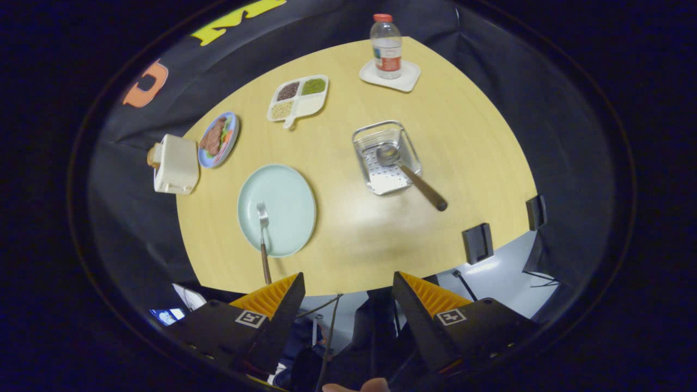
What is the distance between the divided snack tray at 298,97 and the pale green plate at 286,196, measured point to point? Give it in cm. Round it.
28 cm
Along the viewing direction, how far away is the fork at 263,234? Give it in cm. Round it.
34 cm
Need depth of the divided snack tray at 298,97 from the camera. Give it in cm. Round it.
35 cm
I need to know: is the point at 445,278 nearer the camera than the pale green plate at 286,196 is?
no
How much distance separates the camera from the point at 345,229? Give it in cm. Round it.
31 cm
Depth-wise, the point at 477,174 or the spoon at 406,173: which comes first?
the spoon at 406,173
